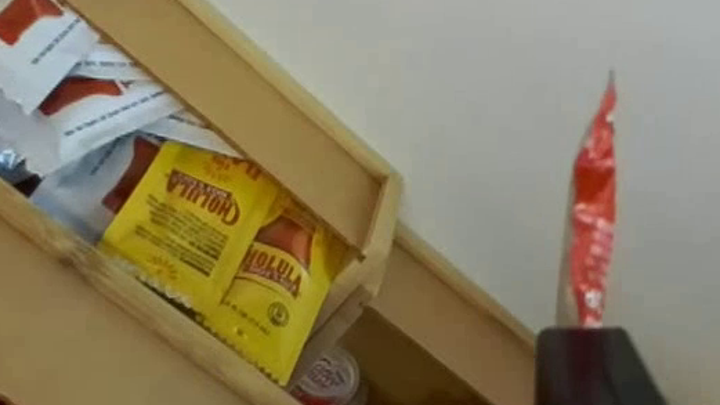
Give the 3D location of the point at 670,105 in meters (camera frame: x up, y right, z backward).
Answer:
(0.033, 0.106, -0.342)

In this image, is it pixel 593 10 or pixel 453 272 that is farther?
pixel 453 272

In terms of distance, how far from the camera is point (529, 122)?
1.164ft

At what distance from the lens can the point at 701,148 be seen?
1.143 feet

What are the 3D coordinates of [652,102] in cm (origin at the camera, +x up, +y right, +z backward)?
(3.4, 10.0, -34.3)

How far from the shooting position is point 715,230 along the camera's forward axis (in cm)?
36.3

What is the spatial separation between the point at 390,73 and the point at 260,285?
0.298 ft

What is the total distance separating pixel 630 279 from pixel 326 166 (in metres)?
0.125

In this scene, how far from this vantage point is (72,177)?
0.302m

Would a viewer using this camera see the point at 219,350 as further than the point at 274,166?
No

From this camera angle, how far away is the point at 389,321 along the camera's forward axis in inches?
14.03

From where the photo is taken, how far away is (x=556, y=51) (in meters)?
0.340

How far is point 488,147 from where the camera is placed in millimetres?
363

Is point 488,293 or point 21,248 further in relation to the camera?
point 488,293

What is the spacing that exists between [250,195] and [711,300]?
0.593 ft

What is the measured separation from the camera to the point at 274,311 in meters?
0.315

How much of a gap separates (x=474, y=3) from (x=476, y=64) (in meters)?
0.021

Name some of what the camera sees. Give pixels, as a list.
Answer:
- sachet (592,202)
